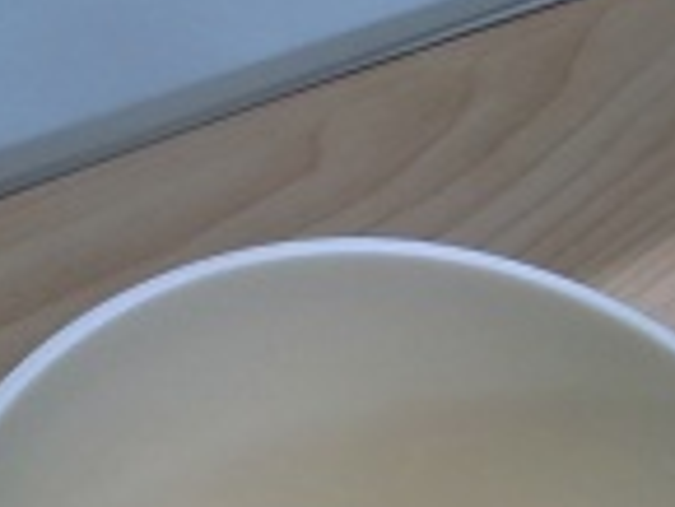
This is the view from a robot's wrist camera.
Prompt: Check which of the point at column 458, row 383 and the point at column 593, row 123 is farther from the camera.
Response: The point at column 593, row 123.

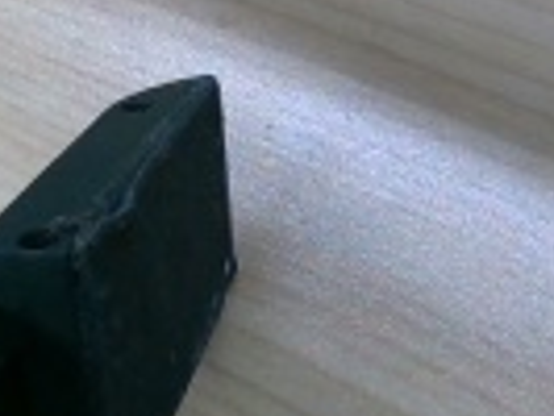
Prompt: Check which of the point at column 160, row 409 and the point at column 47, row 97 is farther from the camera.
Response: The point at column 47, row 97.

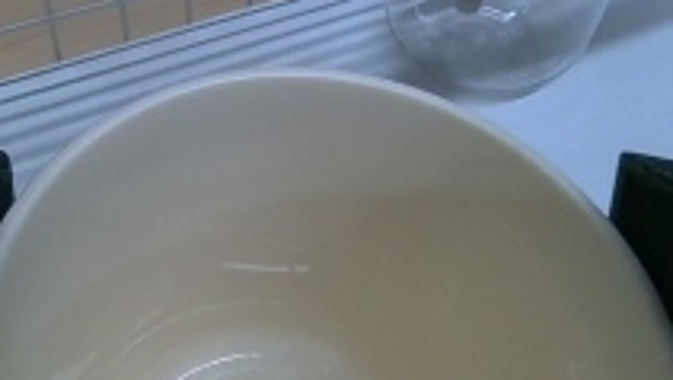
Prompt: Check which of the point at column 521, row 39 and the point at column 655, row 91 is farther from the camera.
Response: The point at column 655, row 91.

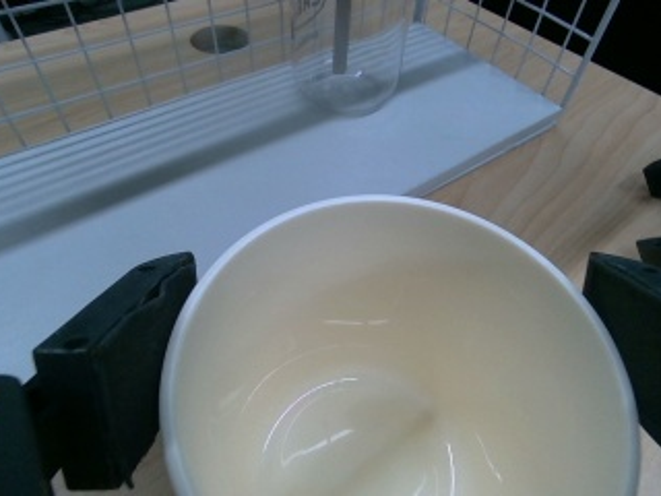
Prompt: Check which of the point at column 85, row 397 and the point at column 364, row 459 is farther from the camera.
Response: The point at column 364, row 459.

